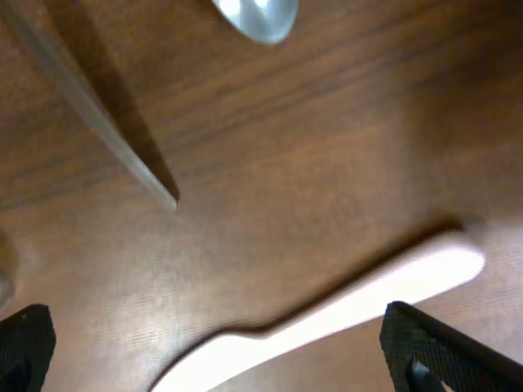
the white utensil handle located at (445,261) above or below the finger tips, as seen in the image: above
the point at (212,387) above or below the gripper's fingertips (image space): below
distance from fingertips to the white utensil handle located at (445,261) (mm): 94
